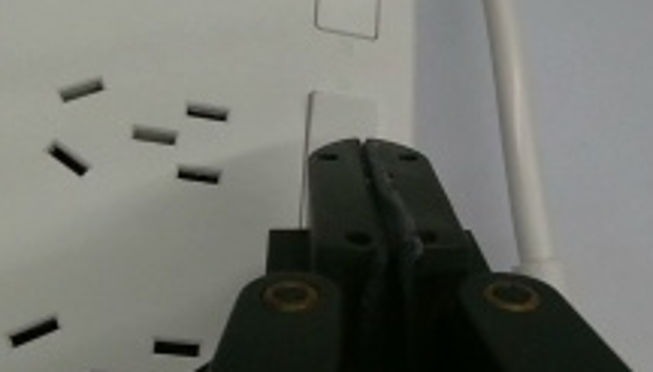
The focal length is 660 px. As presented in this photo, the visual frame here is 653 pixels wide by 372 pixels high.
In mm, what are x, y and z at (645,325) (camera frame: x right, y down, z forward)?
(81, 35, 166)

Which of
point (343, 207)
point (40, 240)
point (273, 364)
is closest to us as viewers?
point (273, 364)

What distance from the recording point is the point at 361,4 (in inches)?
5.63

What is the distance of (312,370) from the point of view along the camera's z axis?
6.3cm

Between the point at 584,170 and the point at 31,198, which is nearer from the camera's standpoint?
the point at 31,198

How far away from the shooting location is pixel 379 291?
0.271 ft

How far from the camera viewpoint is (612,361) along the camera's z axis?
0.065 meters

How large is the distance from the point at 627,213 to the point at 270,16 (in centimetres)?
10.8

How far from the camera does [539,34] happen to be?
18.5cm

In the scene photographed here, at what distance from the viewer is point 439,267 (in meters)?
0.079

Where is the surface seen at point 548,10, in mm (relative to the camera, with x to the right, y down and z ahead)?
(64, -50, 189)

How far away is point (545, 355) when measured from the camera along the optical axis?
6.6 cm

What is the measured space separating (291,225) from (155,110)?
34mm

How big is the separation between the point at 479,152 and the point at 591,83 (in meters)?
0.044

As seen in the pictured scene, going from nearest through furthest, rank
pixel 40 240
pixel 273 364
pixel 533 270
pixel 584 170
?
pixel 273 364
pixel 40 240
pixel 533 270
pixel 584 170

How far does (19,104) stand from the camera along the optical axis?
11.8 centimetres

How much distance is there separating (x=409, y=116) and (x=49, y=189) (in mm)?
72

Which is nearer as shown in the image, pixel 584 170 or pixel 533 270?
pixel 533 270

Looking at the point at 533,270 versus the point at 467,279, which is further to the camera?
the point at 533,270

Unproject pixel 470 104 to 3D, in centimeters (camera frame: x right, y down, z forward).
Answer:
(3.8, -2.1, 17.2)

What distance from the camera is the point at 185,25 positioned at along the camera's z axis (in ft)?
0.429

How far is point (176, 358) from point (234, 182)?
0.033m

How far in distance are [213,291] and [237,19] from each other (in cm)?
5.6
